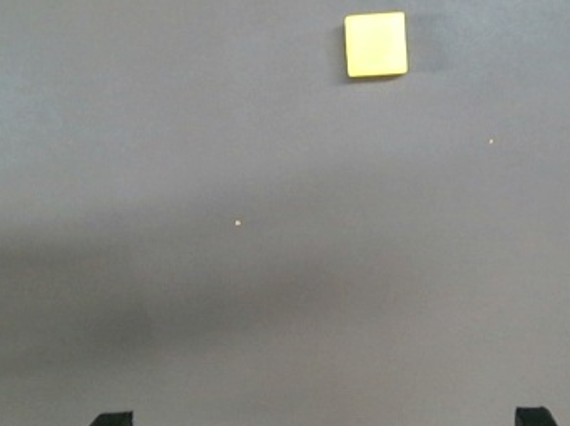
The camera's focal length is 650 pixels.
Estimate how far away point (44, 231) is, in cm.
61.5
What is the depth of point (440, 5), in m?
0.574
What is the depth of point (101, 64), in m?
0.589
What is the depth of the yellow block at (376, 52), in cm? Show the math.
Real size ≈ 5.1 cm
Endpoints: (374, 13), (378, 75)
Size in the image = √((378 − 374)² + (75 − 13)²) = 62 px
Depth = focal length × real size / size in the image = 650 × 5.1 / 62 = 53.5 cm
